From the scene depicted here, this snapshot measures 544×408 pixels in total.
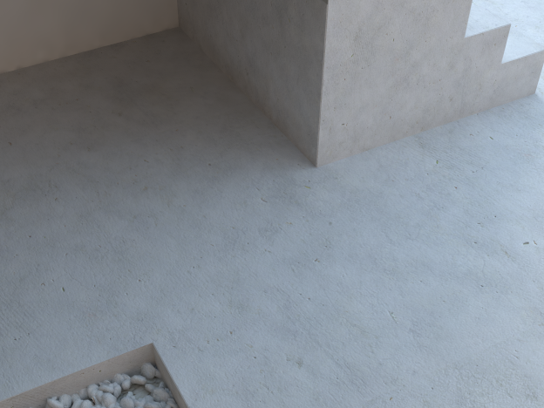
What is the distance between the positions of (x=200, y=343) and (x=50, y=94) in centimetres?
140

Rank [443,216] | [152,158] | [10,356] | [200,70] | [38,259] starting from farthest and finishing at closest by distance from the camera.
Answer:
1. [200,70]
2. [152,158]
3. [443,216]
4. [38,259]
5. [10,356]

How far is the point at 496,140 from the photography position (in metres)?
2.74

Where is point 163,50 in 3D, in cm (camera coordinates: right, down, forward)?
(-45, -64, 322)

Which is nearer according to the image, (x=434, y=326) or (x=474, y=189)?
(x=434, y=326)

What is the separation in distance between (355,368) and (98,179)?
1113mm

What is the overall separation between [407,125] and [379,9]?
504mm

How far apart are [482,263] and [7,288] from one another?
1.38 m

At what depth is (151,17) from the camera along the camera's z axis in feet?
10.8

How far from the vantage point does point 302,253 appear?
230 centimetres

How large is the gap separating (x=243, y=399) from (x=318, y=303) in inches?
15.1

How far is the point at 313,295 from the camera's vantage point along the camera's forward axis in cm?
217

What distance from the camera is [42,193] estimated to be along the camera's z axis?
8.20 feet

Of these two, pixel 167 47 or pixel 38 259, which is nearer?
pixel 38 259

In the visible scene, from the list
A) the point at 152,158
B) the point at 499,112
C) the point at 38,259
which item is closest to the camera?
the point at 38,259

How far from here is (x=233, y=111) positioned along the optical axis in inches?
113

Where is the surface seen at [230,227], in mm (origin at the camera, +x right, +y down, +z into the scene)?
(-129, 72, 2388)

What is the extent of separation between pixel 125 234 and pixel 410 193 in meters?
0.92

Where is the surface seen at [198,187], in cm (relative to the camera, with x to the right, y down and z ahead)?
(-24, -5, 253)

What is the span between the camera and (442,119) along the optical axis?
2.80 m

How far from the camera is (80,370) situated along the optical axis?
195 centimetres

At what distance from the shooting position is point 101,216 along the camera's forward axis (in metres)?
2.42

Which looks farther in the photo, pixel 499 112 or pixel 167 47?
pixel 167 47
